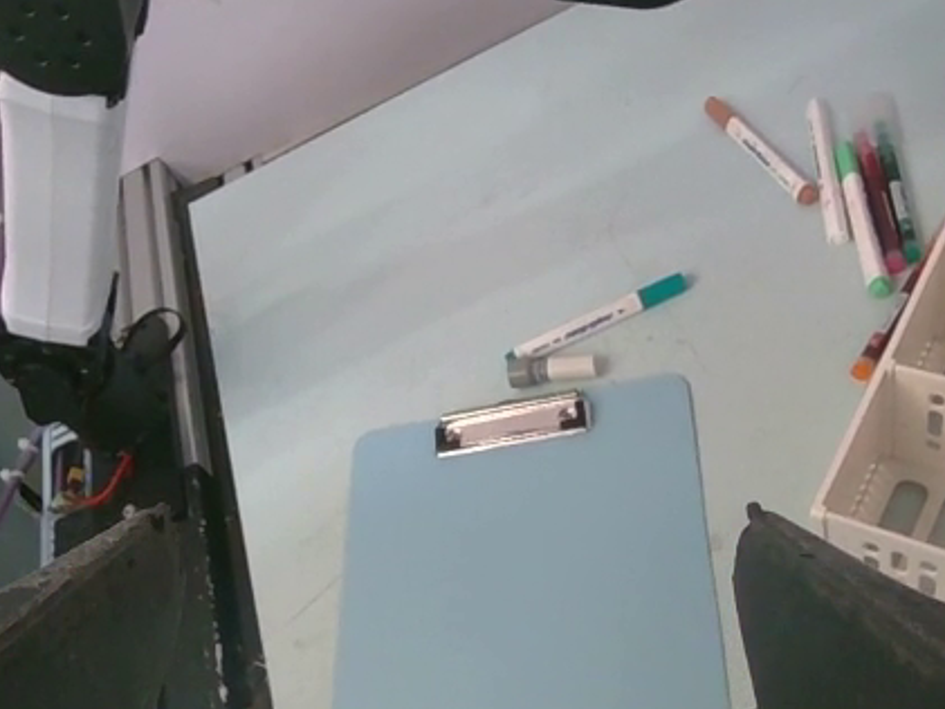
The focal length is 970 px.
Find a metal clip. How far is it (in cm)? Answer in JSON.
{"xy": [539, 418], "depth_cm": 59.4}
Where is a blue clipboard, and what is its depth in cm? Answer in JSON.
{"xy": [533, 687], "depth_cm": 51.1}
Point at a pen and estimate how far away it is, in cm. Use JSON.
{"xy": [797, 185], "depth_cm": 61.7}
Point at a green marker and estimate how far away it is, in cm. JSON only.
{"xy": [876, 279], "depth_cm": 55.8}
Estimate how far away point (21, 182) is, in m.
0.484
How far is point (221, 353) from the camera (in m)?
0.736
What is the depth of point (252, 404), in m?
0.695
